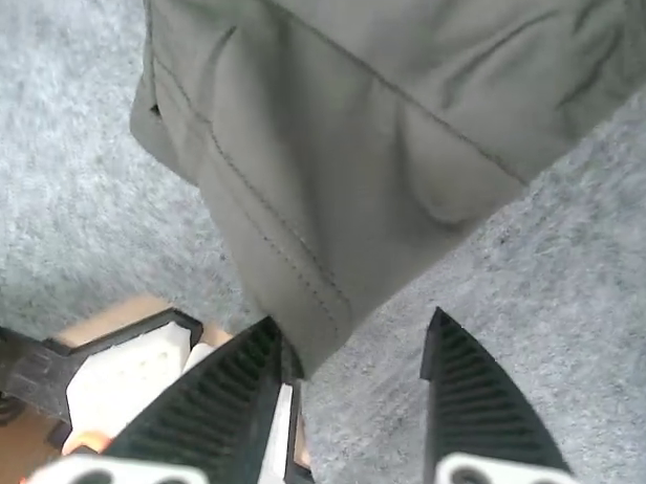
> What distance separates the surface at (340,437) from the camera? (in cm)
24.4 cm
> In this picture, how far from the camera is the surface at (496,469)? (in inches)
2.9 in
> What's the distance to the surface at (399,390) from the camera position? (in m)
0.230 m
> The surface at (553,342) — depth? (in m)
0.215 m
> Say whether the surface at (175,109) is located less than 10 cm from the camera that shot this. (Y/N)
N
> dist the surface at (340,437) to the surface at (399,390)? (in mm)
42 mm
